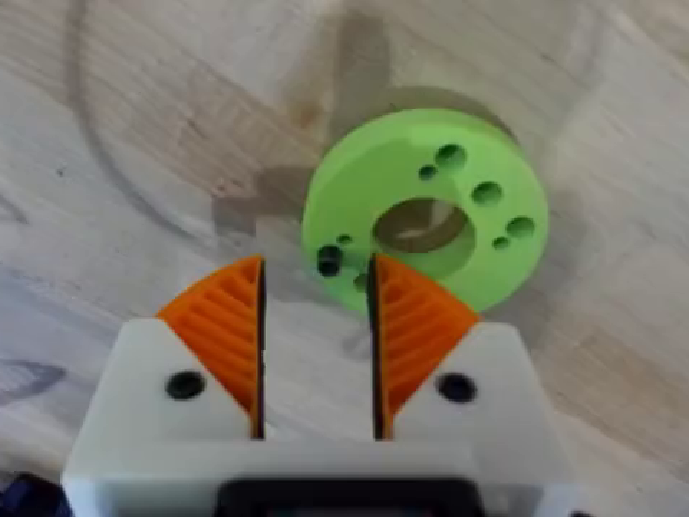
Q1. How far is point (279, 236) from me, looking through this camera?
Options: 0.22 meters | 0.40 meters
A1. 0.22 meters

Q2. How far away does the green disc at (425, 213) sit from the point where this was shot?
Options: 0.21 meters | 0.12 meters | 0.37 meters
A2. 0.21 meters

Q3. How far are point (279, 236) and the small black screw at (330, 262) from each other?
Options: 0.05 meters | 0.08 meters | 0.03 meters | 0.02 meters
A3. 0.03 meters

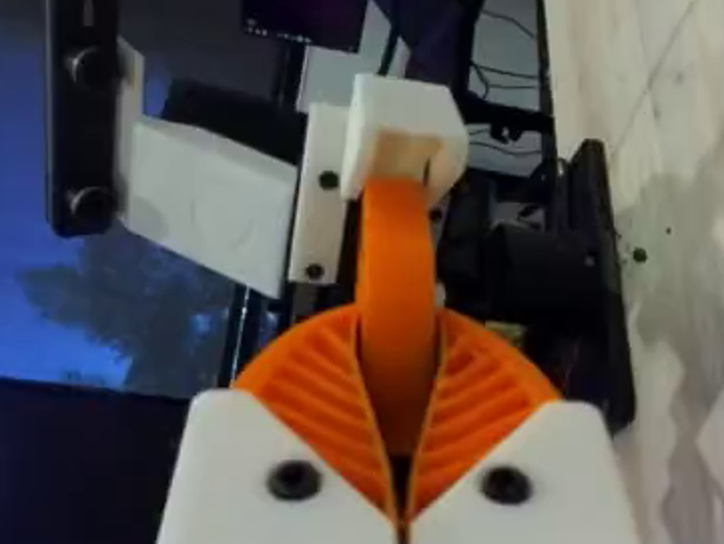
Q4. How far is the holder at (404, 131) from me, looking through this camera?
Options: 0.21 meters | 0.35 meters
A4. 0.21 meters

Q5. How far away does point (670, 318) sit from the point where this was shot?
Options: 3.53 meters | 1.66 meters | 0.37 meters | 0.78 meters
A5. 0.37 meters

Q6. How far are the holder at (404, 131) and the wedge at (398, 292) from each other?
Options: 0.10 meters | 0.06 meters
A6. 0.06 meters

